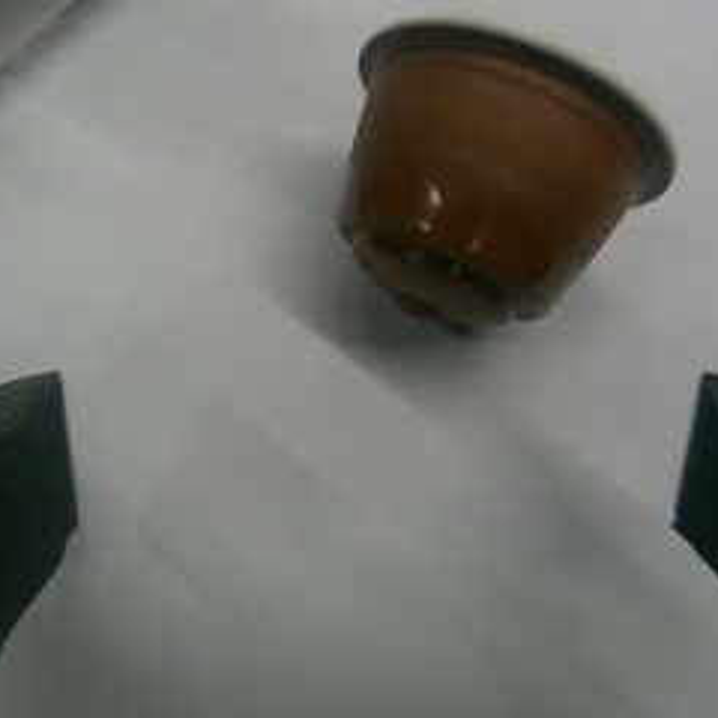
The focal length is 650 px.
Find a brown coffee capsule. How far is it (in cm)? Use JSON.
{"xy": [510, 157], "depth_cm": 8.9}
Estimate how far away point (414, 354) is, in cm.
12.4
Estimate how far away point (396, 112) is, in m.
0.10
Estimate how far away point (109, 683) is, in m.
0.10
